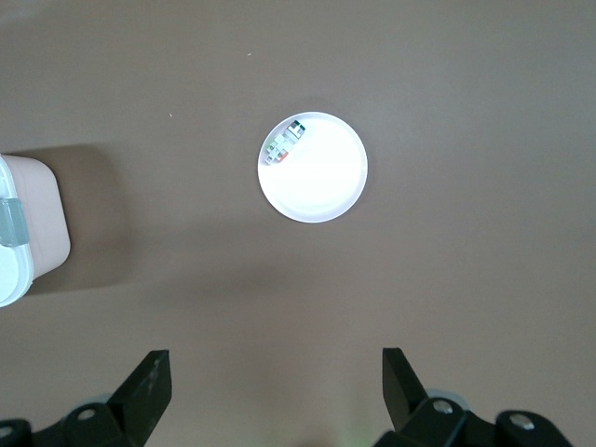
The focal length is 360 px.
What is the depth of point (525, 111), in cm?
60.2
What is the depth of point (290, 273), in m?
0.654
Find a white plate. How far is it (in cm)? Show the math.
Pixel: (318, 183)
Opposite edges: (312, 112), (312, 222)
Size in pixels = 222 - 112 = 110 px
Real size ≈ 18.5 cm
Distance from the camera = focal length × real size / size in pixels = 360 × 18.5 / 110 = 60.5 cm
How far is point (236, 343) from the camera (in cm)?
67.7
